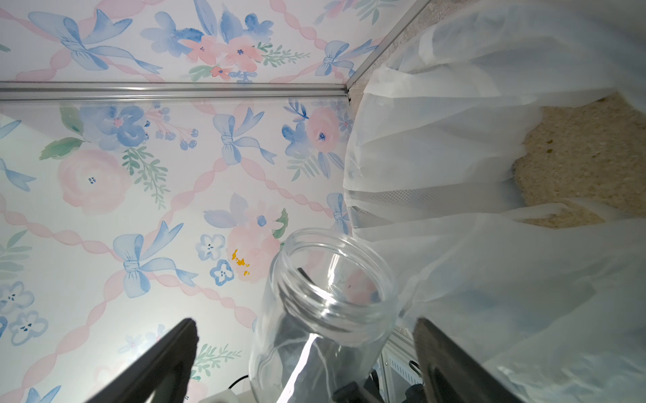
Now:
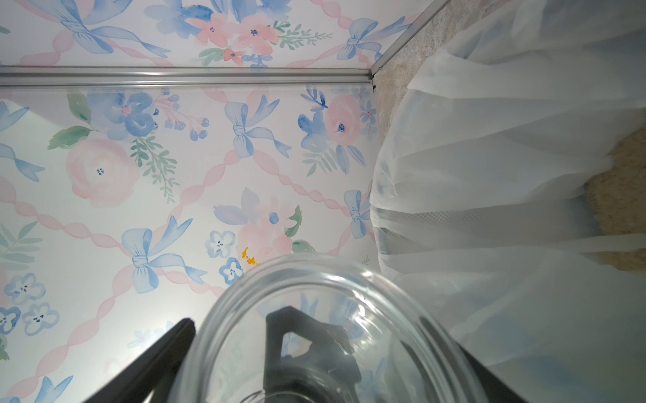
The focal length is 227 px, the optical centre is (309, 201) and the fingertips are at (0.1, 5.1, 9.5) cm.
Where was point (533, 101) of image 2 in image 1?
[448, 99]
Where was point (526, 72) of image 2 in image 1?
[438, 79]
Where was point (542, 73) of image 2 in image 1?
[448, 79]
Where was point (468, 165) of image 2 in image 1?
[414, 150]
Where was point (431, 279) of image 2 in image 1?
[394, 245]
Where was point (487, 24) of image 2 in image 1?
[406, 48]
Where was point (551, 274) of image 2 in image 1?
[479, 231]
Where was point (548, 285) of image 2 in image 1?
[477, 239]
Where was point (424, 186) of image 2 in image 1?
[383, 168]
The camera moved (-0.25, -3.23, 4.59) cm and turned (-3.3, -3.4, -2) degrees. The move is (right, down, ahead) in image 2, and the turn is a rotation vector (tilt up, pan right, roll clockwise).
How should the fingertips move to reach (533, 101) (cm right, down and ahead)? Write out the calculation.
In image 1: (448, 99)
Lens distortion: small
Without the rotation = (448, 99) rotated by (3.3, 3.4, 2) degrees = (476, 84)
Shift in x = 476 − 533 = -57 px
Pixels from centre = 476 − 309 = 167 px
Depth = (focal length × move right − pixels from centre × move ahead) / shift = (227 × (-0.25) − 167 × 4.59) / (-57) = (-56.75 − 766.53) / (-57) = -823.28 / (-57) = 14.4 cm
Right of the camera ≈ 14.3 cm
Down from the camera ≈ -6.0 cm
From the fingertips = (right, down, depth) − fingertips = (14.3, -6.0, 14.4) − (0.1, 5.1, 9.5) = (14.2, -11.1, 4.9) cm
Would closing now pinch that exact spot? no
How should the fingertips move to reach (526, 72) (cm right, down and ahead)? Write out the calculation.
In image 1: (438, 79)
Lens distortion: small
Without the rotation = (438, 79) rotated by (3.3, 3.4, 2) degrees = (466, 62)
Shift in x = 466 − 526 = -60 px
Pixels from centre = 466 − 309 = 157 px
Depth = (focal length × move right − pixels from centre × move ahead) / shift = (227 × (-0.25) − 157 × 4.59) / (-60) = (-56.75 − 720.63) / (-60) = -777.38 / (-60) = 13.0 cm
Right of the camera ≈ 12.6 cm
Down from the camera ≈ -6.9 cm
From the fingertips = (right, down, depth) − fingertips = (12.6, -6.9, 13.0) − (0.1, 5.1, 9.5) = (12.5, -12.0, 3.5) cm
Would closing now pinch that exact spot? no
